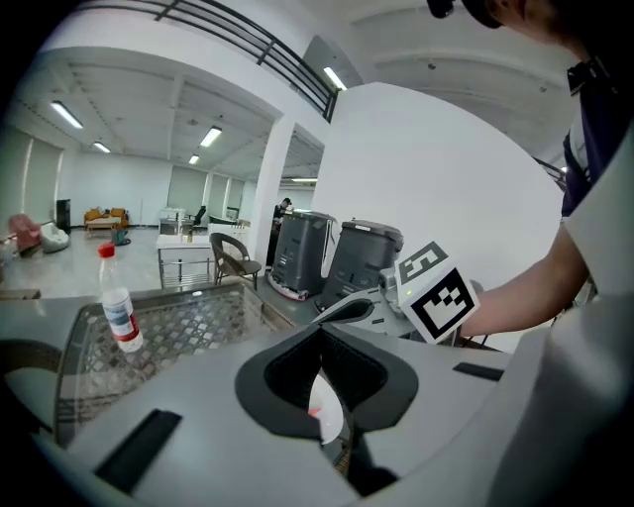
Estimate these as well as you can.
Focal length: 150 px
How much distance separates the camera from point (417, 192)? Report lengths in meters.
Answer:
approximately 1.522 m
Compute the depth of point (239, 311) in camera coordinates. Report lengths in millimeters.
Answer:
approximately 429 mm
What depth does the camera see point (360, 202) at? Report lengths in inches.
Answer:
approximately 77.8 in
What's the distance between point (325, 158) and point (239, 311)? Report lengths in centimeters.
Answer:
approximately 263.7 cm
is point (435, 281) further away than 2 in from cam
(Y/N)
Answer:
Y
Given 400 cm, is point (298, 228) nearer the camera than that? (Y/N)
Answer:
Y
